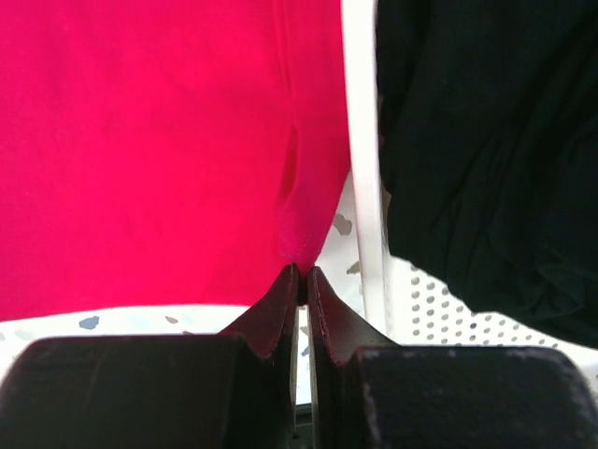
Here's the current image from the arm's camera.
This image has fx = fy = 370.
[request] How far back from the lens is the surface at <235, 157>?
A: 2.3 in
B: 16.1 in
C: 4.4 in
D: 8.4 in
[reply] D
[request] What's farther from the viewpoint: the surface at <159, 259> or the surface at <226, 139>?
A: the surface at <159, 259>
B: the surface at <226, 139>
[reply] A
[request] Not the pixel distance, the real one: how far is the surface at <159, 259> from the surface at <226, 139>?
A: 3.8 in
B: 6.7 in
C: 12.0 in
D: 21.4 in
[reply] A
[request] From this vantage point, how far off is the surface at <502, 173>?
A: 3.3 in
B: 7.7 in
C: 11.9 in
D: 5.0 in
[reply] B
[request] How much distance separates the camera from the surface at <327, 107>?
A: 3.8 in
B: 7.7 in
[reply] B
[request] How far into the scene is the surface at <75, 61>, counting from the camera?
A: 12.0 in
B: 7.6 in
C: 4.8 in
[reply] B
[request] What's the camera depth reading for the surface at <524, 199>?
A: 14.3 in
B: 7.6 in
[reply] B
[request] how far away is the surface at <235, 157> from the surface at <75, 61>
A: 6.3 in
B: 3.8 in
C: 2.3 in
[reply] B
